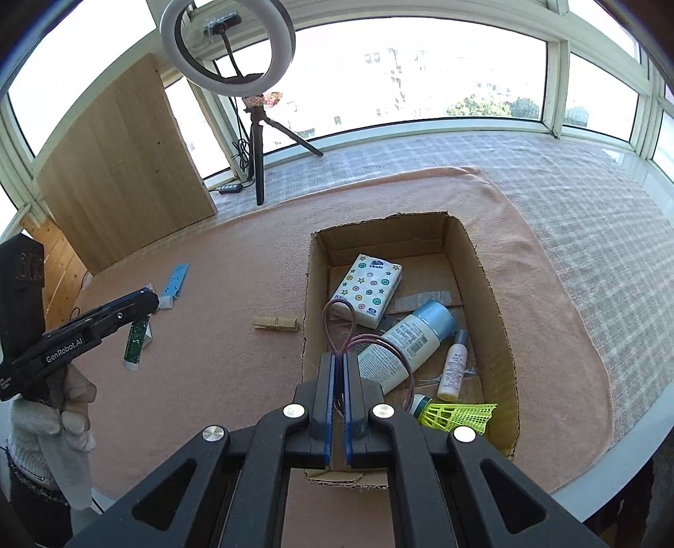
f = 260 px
how far past the spot at 514,287 is the spot at 530,223, depth-wise
[inches] Return JSON. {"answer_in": 2.0}
Report the depth value at the spot at 268,268. [inches] Return JSON. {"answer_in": 14.6}
Length of the straight line joining the spot at 530,223 and the spot at 493,400 in inches? Return JSON. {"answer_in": 11.5}
